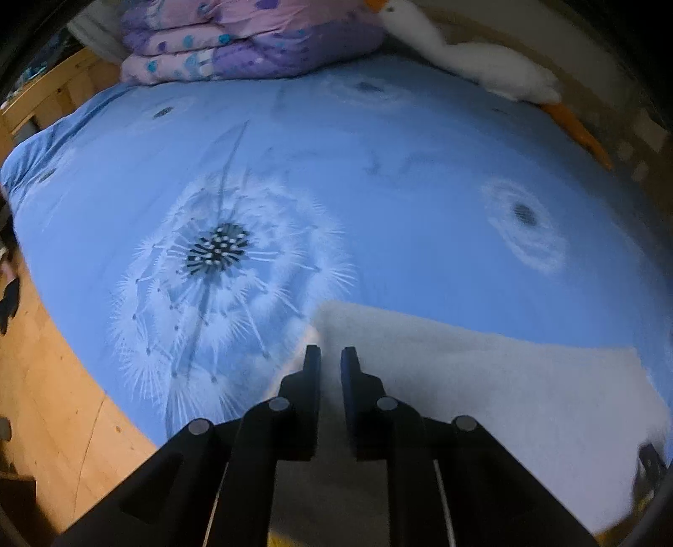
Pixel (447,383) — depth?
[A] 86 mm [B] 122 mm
B
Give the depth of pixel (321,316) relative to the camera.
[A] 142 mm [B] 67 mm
A
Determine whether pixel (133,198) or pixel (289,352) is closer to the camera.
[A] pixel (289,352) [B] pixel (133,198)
A
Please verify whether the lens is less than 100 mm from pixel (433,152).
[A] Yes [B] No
B
